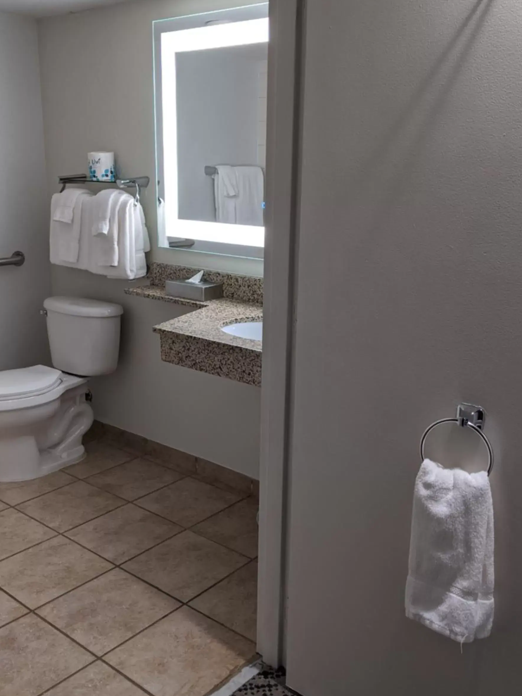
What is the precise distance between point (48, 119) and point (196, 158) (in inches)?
39.8

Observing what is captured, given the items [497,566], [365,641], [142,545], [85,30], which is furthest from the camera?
[85,30]

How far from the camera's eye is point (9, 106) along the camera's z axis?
3.30m

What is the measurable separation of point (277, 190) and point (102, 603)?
4.74 feet

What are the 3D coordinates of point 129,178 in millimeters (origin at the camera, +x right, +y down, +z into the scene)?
(-572, -734, 3048)

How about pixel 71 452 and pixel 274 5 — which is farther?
pixel 71 452

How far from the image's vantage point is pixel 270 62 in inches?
66.3

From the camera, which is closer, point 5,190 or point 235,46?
point 235,46

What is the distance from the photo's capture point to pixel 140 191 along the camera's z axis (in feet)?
9.99

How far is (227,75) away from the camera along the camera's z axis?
2675 mm

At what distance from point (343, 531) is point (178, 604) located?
0.83m

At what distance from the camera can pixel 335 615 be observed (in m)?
1.77

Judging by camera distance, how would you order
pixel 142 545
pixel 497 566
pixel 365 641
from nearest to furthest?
pixel 497 566 → pixel 365 641 → pixel 142 545

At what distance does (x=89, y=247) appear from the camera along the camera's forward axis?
10.0 feet

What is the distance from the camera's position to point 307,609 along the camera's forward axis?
72.0 inches

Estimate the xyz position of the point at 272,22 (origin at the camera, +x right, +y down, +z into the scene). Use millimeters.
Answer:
(27, -765, 1647)

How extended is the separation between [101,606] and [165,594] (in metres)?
0.21

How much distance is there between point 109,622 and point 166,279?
4.73 ft

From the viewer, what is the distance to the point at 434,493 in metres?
1.41

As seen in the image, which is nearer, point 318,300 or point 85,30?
point 318,300

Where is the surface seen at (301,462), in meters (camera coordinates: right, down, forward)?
(0.10, 0.29, 1.77)

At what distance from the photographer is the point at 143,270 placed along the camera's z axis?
120 inches

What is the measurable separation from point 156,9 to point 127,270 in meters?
1.04
